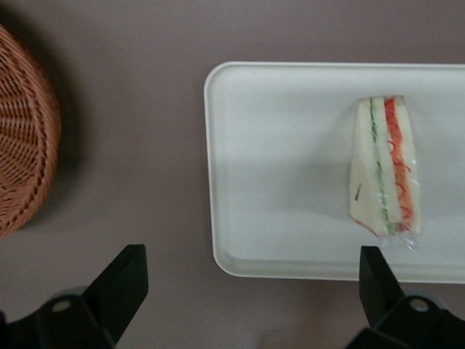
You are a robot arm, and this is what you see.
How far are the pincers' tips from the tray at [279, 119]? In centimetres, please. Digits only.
25.2
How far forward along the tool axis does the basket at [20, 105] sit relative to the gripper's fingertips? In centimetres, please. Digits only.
24.9
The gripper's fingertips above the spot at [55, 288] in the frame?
yes
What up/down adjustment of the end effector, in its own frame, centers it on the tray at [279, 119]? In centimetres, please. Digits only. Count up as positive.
2.8
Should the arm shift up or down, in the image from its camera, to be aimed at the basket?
up
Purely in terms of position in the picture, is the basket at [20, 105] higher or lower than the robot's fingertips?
higher
